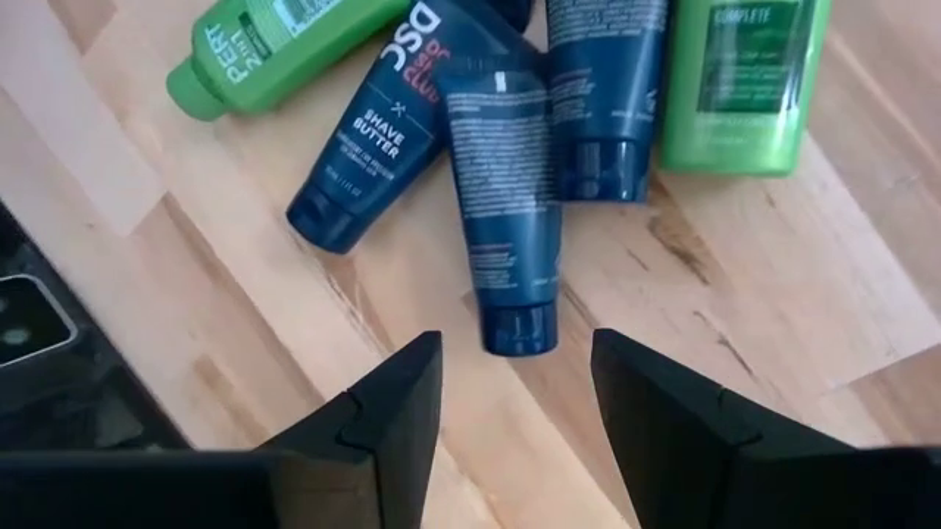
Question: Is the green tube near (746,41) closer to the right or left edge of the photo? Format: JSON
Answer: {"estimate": "right"}

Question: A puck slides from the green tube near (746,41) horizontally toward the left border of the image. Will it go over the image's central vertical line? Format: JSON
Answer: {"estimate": "yes"}

